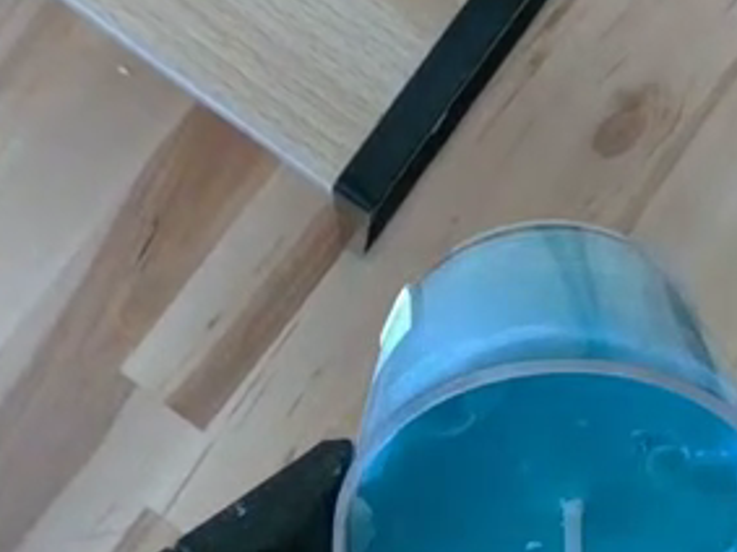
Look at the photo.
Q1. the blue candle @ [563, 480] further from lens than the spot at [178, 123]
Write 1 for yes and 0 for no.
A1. 0

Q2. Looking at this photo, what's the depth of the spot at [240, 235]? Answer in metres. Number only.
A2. 0.378

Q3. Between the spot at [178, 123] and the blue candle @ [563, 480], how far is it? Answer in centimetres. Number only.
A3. 32.1

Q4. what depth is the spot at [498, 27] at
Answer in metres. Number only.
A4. 0.203

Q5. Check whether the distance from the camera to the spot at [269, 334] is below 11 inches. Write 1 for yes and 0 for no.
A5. 0

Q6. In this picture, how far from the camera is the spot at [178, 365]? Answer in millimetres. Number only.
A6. 374

